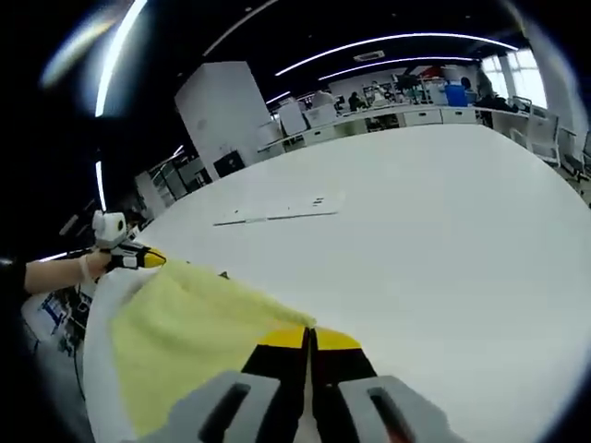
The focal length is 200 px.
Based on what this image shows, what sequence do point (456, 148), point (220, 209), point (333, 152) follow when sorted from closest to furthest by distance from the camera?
point (456, 148)
point (220, 209)
point (333, 152)

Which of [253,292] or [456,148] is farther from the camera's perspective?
[456,148]

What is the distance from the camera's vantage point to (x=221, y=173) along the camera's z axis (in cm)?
251.3

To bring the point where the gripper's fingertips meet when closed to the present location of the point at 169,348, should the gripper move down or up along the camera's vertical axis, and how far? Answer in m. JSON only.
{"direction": "down", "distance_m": 0.060}

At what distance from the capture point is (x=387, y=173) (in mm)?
300

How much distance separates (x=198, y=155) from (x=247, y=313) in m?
3.55

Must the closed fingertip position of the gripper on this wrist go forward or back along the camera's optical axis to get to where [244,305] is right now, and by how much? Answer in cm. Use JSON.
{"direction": "forward", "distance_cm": 3.3}

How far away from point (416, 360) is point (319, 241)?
0.15 metres

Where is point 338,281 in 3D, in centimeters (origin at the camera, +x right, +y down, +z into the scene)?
(2.6, 3.7, 15.7)

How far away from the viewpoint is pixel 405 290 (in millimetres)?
124

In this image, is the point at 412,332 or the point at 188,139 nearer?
the point at 412,332

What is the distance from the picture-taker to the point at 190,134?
2.52 metres

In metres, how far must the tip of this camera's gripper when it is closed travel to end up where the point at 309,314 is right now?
0.02

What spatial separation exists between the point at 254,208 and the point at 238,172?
2.516ft

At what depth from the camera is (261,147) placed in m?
2.36

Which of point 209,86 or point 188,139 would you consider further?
point 188,139

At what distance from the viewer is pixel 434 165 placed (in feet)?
0.88

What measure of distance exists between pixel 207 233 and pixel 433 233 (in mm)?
401

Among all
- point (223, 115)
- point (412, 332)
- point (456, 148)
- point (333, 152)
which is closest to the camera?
point (412, 332)

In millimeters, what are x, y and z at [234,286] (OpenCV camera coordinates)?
(-75, 52, 185)

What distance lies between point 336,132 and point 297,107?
554 mm

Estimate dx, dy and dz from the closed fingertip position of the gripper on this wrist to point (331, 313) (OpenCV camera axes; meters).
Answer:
(0.007, 0.001, 0.006)

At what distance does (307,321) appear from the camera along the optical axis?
0.13m

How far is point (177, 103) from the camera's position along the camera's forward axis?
2181mm

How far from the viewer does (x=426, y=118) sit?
1364 millimetres

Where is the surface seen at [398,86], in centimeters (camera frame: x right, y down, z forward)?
(246.8, -405.9, 365.5)

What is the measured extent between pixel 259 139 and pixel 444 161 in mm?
2508
